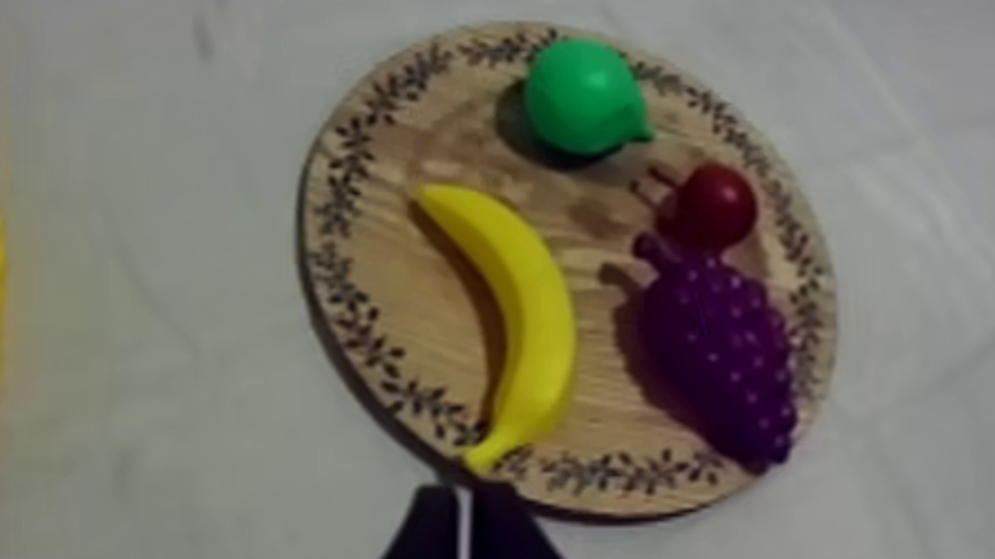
<question>What's the depth of the grapes near (718, 343) in this frame? Measure in centimetres. Reply in plain English.</question>
<answer>The depth at the grapes near (718, 343) is 41.9 centimeters.</answer>
<question>What's the depth of the board near (385, 287) in this frame? Measure in centimetres. Reply in plain English.</question>
<answer>The depth at the board near (385, 287) is 44.2 centimeters.</answer>
<question>Could you tell me how long the grapes near (718, 343) is in the real world? Measure in centimetres. Reply in plain English.</question>
<answer>The length of the grapes near (718, 343) is about 10.6 centimeters.</answer>
